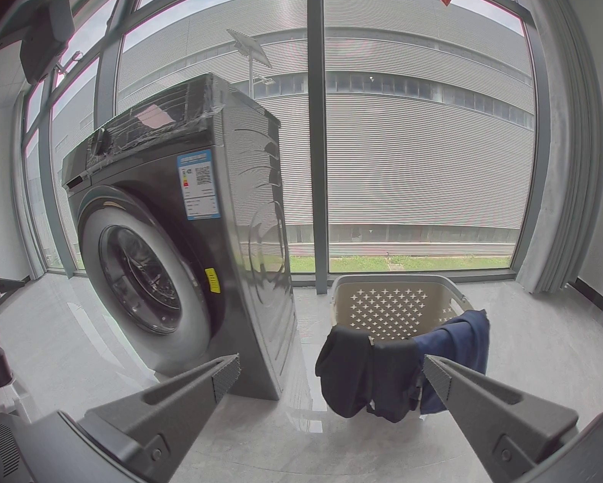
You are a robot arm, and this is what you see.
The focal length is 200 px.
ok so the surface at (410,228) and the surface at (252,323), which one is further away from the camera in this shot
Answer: surface at (410,228)
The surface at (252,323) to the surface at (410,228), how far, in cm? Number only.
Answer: 103.8
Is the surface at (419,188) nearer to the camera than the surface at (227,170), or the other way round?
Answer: surface at (227,170)
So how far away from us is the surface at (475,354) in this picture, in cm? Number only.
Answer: 29.2
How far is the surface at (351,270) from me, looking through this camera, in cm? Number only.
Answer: 120.8
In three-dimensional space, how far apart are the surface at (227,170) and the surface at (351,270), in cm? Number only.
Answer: 103.3
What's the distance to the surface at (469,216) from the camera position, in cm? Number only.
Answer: 98.4
